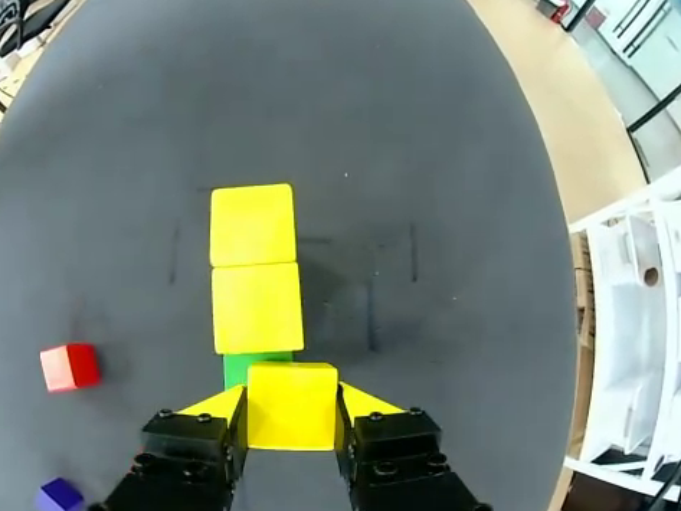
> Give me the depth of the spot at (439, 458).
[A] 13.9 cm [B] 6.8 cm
B
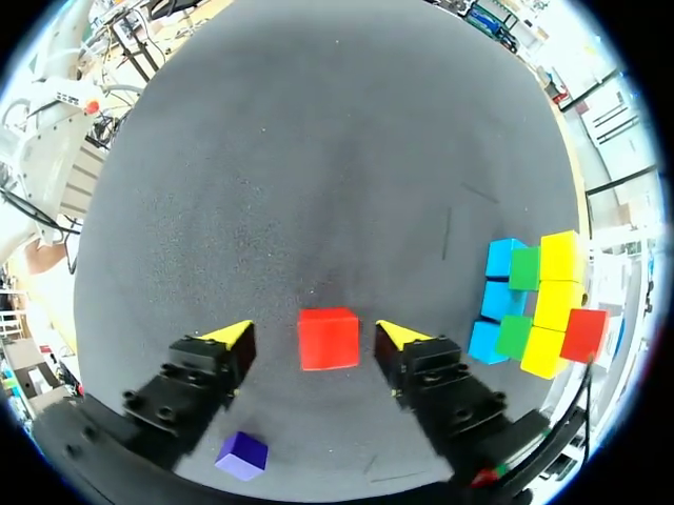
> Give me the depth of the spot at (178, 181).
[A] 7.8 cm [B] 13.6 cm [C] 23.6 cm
B
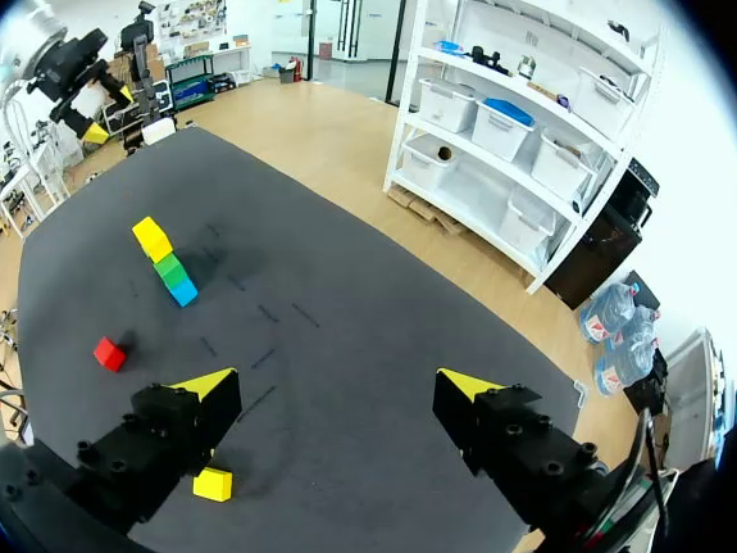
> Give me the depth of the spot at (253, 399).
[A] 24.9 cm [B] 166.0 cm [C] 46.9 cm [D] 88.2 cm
A
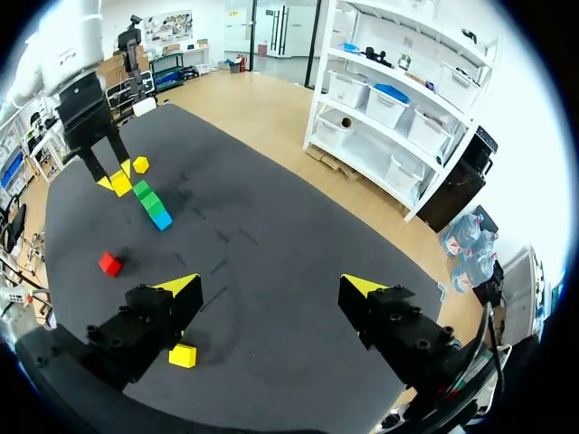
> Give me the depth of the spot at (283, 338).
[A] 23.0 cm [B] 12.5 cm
A
